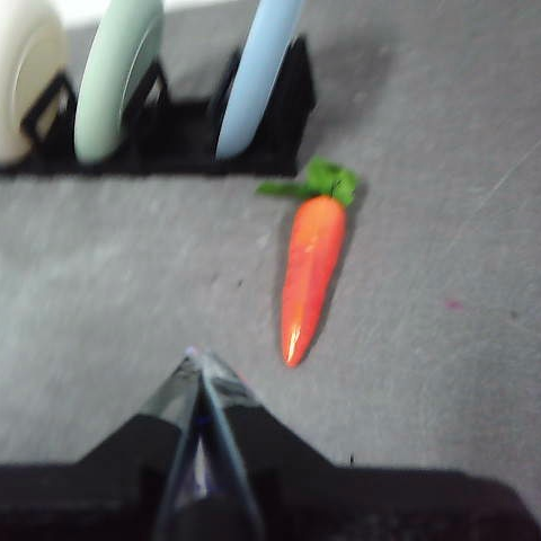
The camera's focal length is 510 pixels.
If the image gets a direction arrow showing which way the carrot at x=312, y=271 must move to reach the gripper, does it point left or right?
left
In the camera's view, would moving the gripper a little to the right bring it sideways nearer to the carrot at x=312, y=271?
yes
